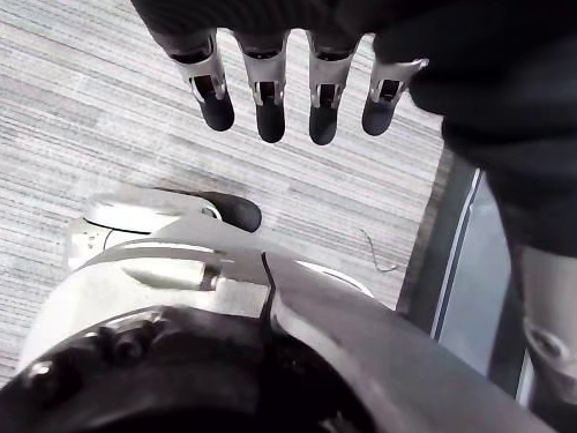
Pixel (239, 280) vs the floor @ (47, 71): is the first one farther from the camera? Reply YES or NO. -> NO
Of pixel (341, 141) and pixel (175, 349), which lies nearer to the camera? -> pixel (175, 349)
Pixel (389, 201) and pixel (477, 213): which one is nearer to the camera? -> pixel (477, 213)
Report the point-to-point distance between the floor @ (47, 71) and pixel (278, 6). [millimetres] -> 622
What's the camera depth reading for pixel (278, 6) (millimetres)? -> 78
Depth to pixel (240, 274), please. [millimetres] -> 113
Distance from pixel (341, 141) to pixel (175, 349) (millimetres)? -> 584
